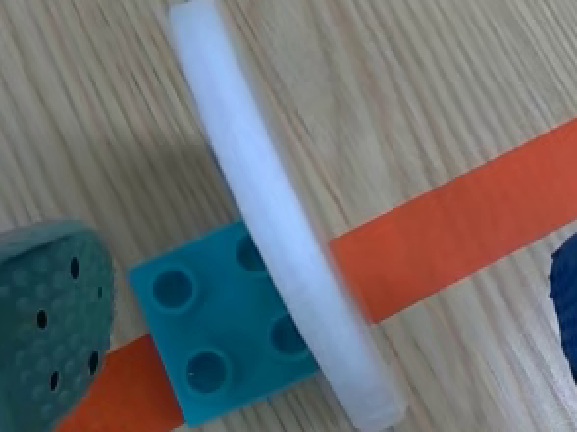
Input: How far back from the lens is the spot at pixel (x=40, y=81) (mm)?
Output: 182
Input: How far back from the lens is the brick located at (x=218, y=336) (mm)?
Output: 143
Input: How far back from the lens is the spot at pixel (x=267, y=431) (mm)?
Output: 159
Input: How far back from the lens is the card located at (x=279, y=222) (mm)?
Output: 80
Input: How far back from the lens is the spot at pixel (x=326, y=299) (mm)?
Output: 83
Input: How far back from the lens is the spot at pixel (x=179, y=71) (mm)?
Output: 180
